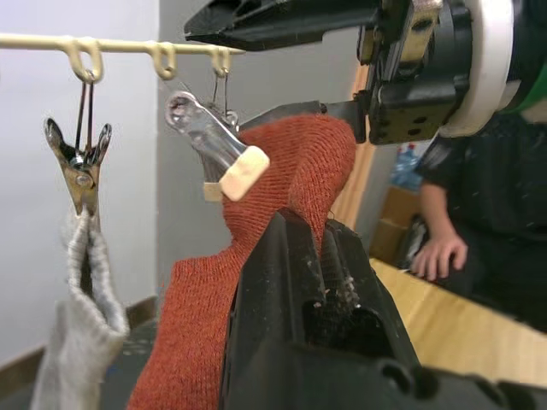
From this vantage point, how far off is the surface at (273,267) in inches? Number only. 2.7
I need to know which of the surface at (208,367) and the surface at (451,266) is farther from the camera. surface at (451,266)
What is the true 3D distance from the surface at (265,237) to the surface at (301,199) in inches? Number only. 0.7
Quick one: depth of the surface at (326,345) in inches? Number only. 2.7
Along the viewing direction, how far away is the surface at (265,237) in inches? Number only. 3.1
How far away does the surface at (301,199) sit from the point where this was shot in inches? Number only. 3.5
